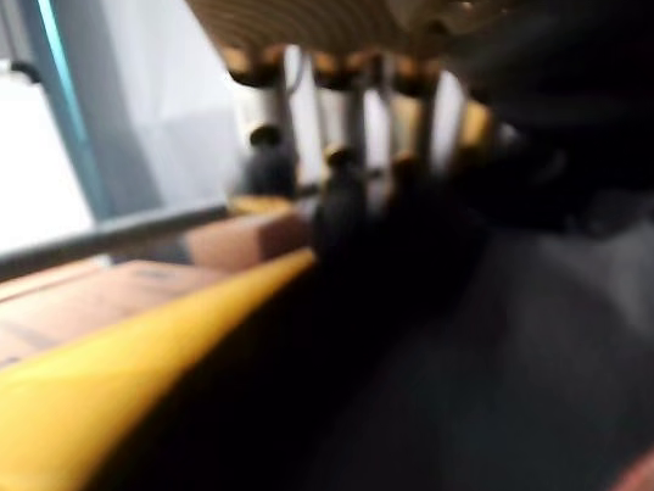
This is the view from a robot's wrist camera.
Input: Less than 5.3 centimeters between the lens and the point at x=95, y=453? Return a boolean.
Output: false
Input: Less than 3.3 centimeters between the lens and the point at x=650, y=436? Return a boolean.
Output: false
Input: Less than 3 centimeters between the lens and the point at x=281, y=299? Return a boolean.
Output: false
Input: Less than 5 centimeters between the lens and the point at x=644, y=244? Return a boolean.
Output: false
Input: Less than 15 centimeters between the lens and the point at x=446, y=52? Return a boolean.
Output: true
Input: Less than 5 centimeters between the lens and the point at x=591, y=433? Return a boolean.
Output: false
